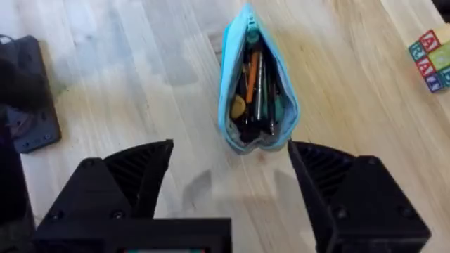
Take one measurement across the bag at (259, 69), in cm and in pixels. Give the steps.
Real span ≈ 18.3 cm
Edges: (259, 19), (259, 147)
Span in the image = 147 - 19 = 128 px
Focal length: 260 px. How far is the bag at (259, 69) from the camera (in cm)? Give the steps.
Distance = focal length · real span / span in the image = 260 · 18.3 / 128 = 37.2 cm
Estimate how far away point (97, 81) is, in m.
0.445
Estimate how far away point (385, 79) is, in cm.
43.7
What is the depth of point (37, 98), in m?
0.426
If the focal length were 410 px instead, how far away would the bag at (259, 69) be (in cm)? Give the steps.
Distance = focal length · real span / span in the image = 410 · 18.3 / 128 = 58.6 cm
